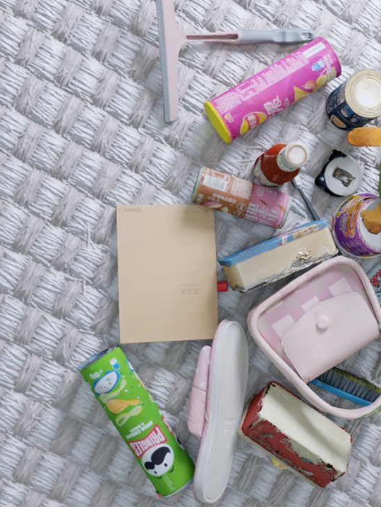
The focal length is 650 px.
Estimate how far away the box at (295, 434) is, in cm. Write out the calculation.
Edge pixels: (248, 404), (345, 472)
Actual size across the line of sight ≈ 18.1 cm
Size in the image = √((345 - 248)² + (472 - 404)²) = 118 px
Depth = focal length · actual size / size in the image = 650 · 18.1 / 118 = 99.7 cm
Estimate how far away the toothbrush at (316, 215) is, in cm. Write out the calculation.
Edge pixels: (292, 179), (341, 253)
Actual size across the line of sight ≈ 14.3 cm
Size in the image = √((341 - 292)² + (253 - 179)²) = 89 px
Depth = focal length · actual size / size in the image = 650 · 14.3 / 89 = 104.4 cm
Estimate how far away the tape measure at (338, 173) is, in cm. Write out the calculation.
Edge pixels: (352, 157), (329, 194)
Actual size across the line of sight ≈ 6.9 cm
Size in the image = √((352 - 329)² + (194 - 157)²) = 44 px
Depth = focal length · actual size / size in the image = 650 · 6.9 / 44 = 101.9 cm
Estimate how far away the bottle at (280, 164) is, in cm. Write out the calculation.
Edge pixels: (257, 181), (306, 146)
Actual size across the line of sight ≈ 8.6 cm
Size in the image = √((306 - 257)² + (181 - 146)²) = 60 px
Depth = focal length · actual size / size in the image = 650 · 8.6 / 60 = 93.2 cm
